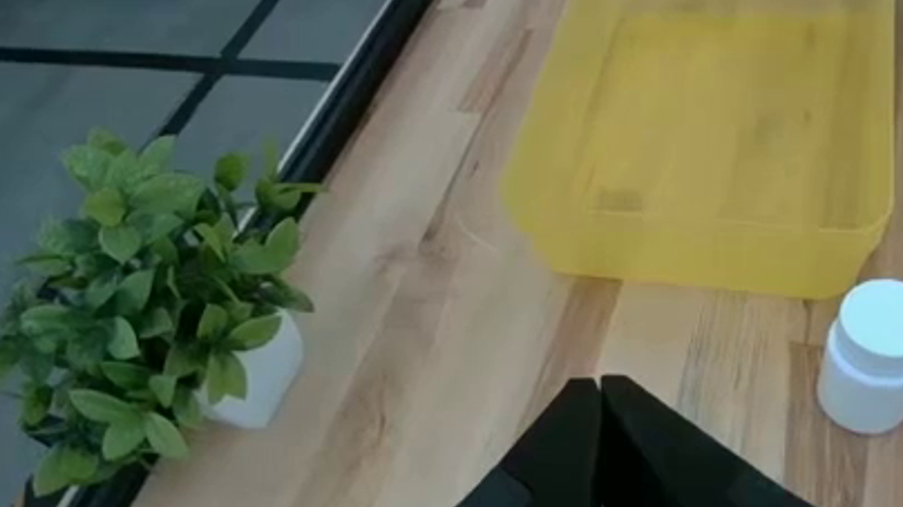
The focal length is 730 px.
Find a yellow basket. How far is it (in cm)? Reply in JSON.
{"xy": [700, 173], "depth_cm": 43.1}
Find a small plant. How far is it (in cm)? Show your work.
Position in the image: (155, 291)
Edges: (20, 259), (241, 366)
Span in the image = √((241 - 20)² + (366 - 259)²) = 246 px
True span ≈ 10.9 cm
Depth = focal length · true span / span in the image = 730 · 10.9 / 246 = 32.3 cm
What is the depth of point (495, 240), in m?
0.44
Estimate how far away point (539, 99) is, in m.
0.41
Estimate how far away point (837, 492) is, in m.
0.32
